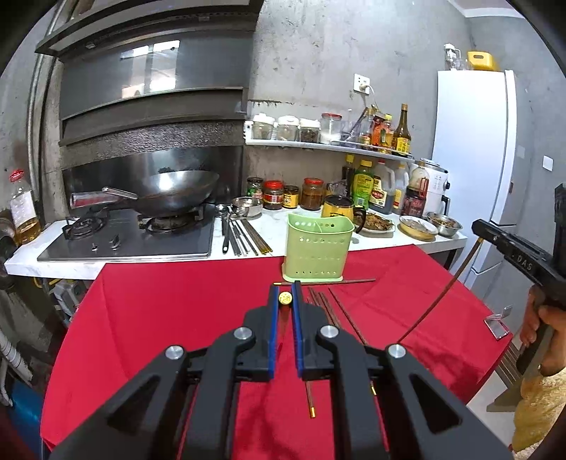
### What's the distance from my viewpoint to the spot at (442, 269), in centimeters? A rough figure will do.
Around 54 cm.

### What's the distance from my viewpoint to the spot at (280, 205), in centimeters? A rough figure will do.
Around 89 cm.

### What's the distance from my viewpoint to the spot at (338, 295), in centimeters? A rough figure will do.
Around 45 cm.

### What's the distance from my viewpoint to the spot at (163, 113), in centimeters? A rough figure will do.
Around 64 cm.

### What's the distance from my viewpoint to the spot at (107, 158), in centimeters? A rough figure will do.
Around 67 cm.

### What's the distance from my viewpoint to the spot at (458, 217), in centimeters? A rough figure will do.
Around 88 cm.

